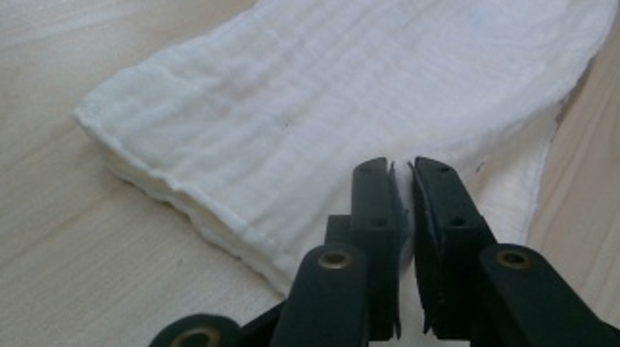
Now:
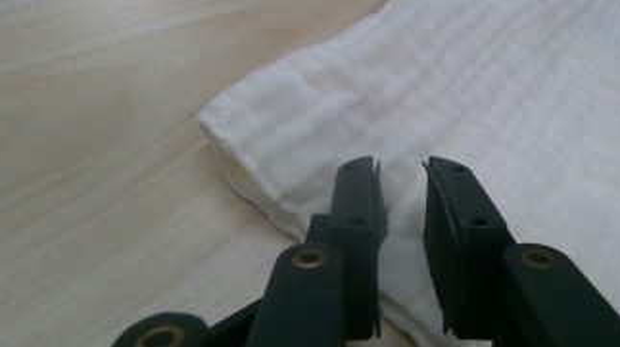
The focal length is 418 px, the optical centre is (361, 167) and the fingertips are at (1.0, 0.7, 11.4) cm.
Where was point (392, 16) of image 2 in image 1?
[255, 12]
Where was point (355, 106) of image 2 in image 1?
[219, 88]
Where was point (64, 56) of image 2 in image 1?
out of view
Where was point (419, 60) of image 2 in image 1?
[280, 47]
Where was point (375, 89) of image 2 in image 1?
[237, 73]
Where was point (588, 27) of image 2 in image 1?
[450, 12]
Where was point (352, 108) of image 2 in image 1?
[216, 90]
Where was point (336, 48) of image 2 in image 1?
[200, 43]
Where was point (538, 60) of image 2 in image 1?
[397, 41]
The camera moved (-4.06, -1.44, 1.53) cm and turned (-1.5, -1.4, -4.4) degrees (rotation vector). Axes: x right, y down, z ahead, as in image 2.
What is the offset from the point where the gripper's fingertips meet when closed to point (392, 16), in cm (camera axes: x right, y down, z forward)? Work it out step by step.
Match in image 1: (255, 12)
Lens distortion: small
Corrected for the turn = (255, 12) rotated by (1.5, 1.4, 4.4) degrees = (277, -7)
Shift in x = 277 - 392 = -115 px
Pixels from centre = 277 - 361 = -84 px
Depth = (focal length * move right - pixels from centre * move ahead) / shift = (418 * (-4.06) - (-84) * 1.53) / (-115) = (-1697.08 - (-128.52)) / (-115) = -1568.56 / (-115) = 13.6 cm
Right of the camera = (x - centre x) * depth / focal length = (392 - 361) * 13.6 / 418 = 1.0 cm
Down from the camera = (y - centre y) * depth / focal length = (16 - 167) * 13.6 / 418 = -4.9 cm
Offset = (right, down, depth) - fingertips = (1.0, -4.9, 13.6) - (1.0, 0.7, 11.4) = (0.0, -5.6, 2.2) cm
Between the fingers? no
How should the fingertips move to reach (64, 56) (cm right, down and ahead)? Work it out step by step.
Match in image 1: out of view, so can't triangulate
Depth by eye ~ 12.2 cm
Right of the camera = (x - centre x) * depth / focal length = (64 - 361) * 12.2 / 418 = -8.7 cm
Down from the camera = (y - centre y) * depth / focal length = (56 - 167) * 12.2 / 418 = -3.2 cm
Offset = (right, down, depth) - fingertips = (-8.7, -3.2, 12.2) - (1.0, 0.7, 11.4) = (-9.7, -3.9, 0.8) cm
Between the fingers? no
